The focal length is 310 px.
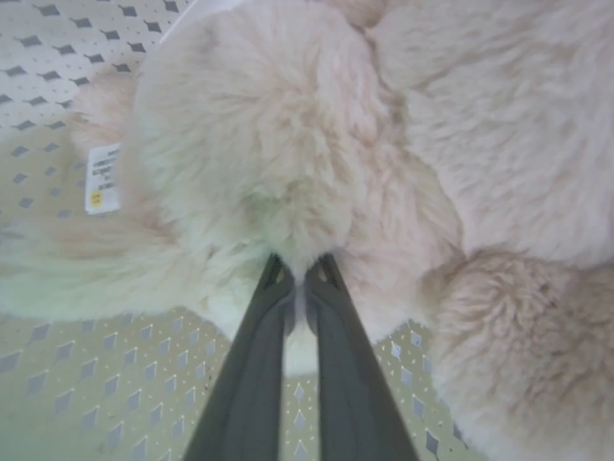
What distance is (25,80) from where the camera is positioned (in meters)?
0.109

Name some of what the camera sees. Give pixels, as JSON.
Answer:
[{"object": "plush toy", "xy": [285, 147]}, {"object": "paper label", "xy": [101, 178]}]

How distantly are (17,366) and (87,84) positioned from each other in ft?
0.395

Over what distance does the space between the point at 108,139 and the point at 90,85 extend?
3.4 cm

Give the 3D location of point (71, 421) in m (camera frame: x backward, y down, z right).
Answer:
(-0.125, 0.078, -0.097)

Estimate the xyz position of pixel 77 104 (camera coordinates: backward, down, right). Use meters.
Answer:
(-0.140, -0.058, -0.106)

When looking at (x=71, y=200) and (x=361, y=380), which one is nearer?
(x=361, y=380)

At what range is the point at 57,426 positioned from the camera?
4.74 inches

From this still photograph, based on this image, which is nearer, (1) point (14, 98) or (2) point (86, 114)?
(1) point (14, 98)

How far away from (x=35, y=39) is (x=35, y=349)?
0.387ft

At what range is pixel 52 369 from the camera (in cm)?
12.7

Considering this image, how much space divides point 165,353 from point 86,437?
51 mm

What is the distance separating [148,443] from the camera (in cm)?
14.3

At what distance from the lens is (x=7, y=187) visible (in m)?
0.129

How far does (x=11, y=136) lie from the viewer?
121 mm

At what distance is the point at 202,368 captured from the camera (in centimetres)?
18.4

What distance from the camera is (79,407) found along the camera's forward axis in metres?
0.130
